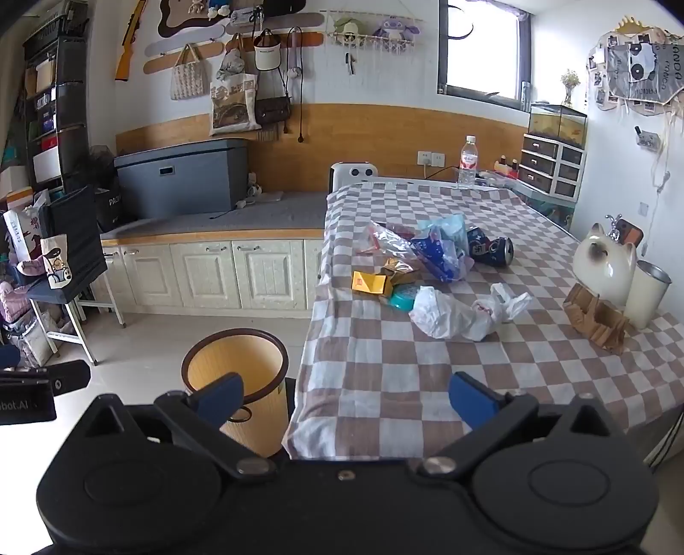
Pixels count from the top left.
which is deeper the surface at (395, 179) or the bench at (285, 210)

bench at (285, 210)

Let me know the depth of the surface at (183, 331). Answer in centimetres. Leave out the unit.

152.2

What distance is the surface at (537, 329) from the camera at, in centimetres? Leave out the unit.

39.0

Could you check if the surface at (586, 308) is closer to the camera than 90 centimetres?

Yes.

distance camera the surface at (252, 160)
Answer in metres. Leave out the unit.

1.722

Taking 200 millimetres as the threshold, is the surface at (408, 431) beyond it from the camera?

Yes.

